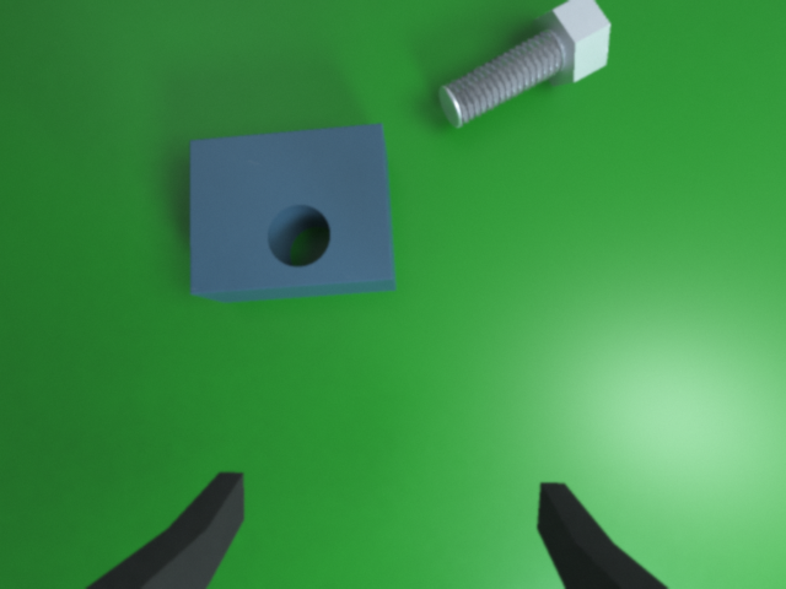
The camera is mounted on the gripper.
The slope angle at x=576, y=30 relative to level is 1 deg.
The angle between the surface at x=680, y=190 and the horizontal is 0 deg.
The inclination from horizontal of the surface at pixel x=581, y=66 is 60 deg.
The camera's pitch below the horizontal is 82 deg.
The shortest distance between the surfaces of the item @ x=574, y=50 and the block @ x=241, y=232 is 33 millimeters.
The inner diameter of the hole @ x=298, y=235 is 26 millimeters.
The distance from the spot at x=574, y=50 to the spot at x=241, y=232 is 161 millimeters.
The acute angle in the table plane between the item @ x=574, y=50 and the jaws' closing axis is 31 deg.
